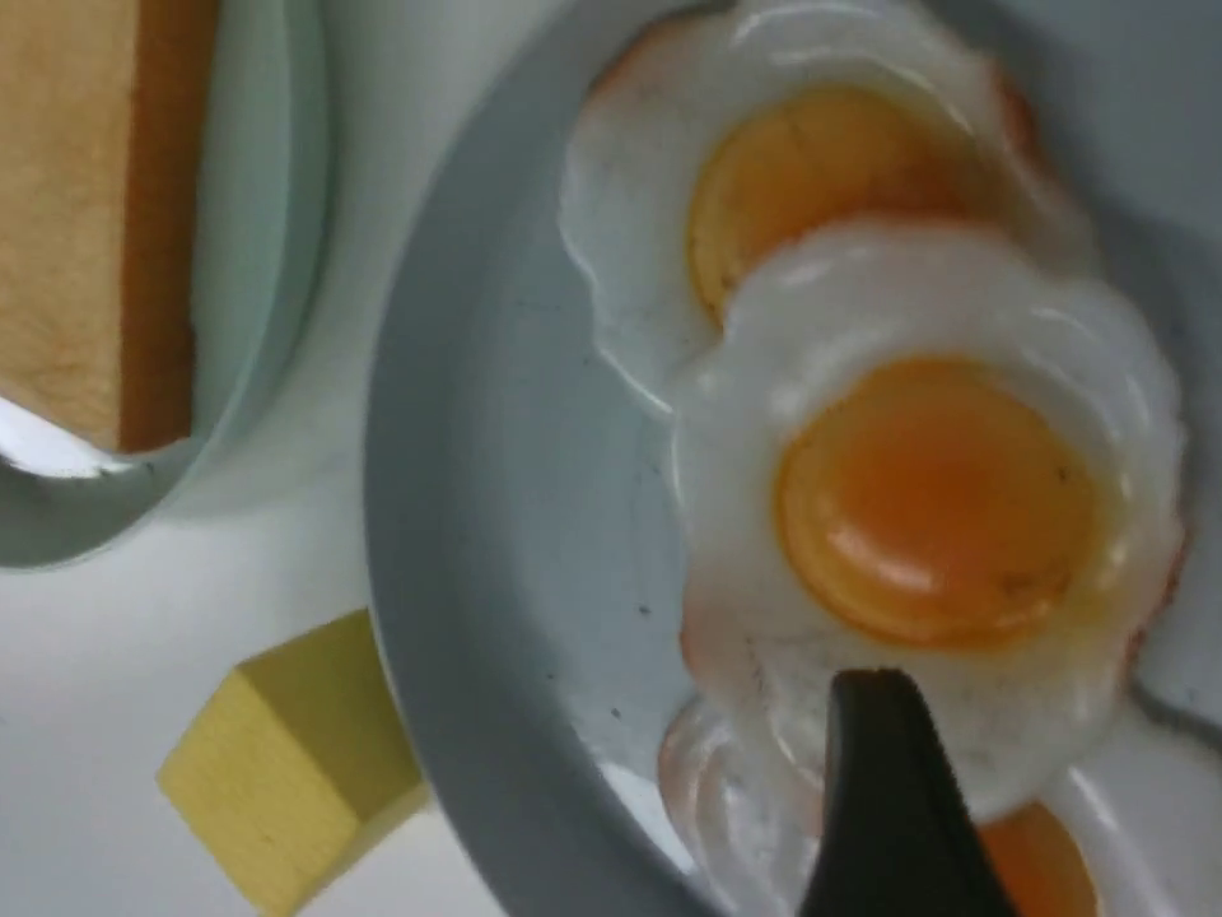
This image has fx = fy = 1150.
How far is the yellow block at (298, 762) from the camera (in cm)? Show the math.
Physical span ≈ 4.3 cm
Opposite edges: (200, 840), (389, 691)
Apparent span = √((389 − 200)² + (840 − 691)²) = 241 px
Depth = focal length × physical span ÷ apparent span = 1150 × 4.3 ÷ 241 = 20.5 cm
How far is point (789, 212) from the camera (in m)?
0.163
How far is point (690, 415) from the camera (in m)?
0.174
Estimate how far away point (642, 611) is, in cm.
19.7
